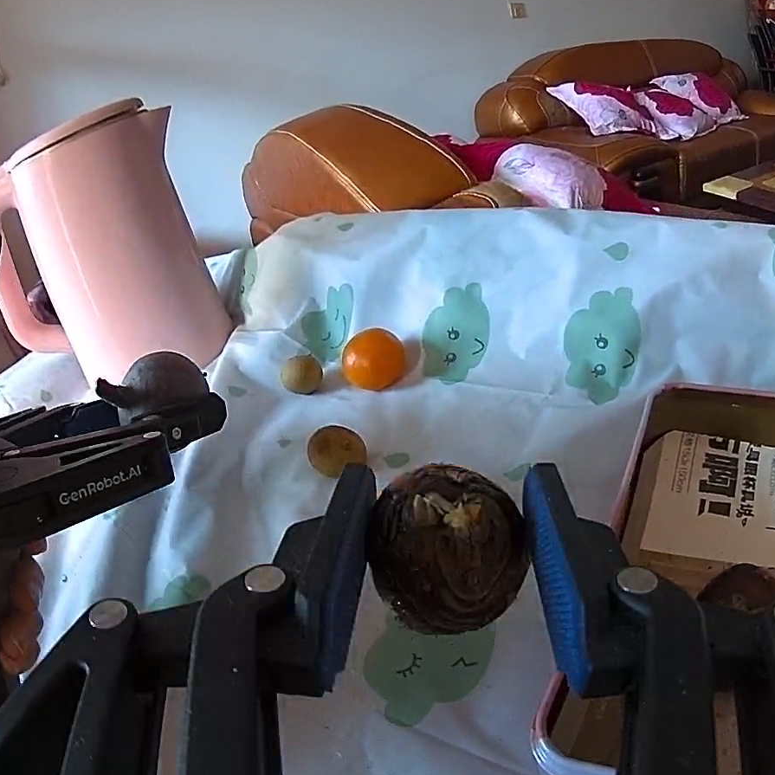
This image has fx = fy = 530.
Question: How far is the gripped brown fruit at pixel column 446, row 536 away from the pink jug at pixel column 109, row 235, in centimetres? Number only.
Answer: 34.1

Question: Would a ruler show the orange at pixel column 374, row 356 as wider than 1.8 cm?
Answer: Yes

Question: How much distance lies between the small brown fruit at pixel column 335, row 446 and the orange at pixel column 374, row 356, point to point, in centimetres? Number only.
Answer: 7.3

